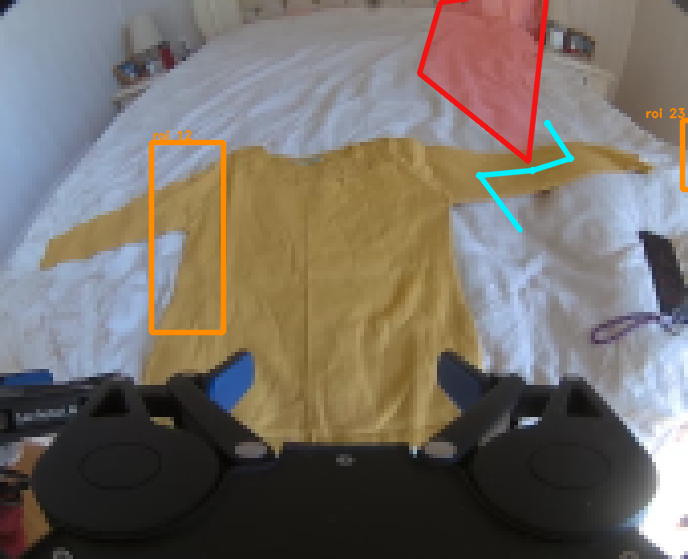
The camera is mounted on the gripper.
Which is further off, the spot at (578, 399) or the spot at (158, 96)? My answer is the spot at (158, 96).
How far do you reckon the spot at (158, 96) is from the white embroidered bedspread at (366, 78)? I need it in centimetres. My estimate is 66.7 cm.
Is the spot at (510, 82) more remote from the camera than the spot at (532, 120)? Yes.
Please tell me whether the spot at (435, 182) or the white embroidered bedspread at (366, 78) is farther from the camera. Farther: the white embroidered bedspread at (366, 78)
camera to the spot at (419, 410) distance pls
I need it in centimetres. I'd say 29.6 cm.
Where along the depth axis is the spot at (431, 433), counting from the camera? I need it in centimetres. 28.3 cm, roughly.
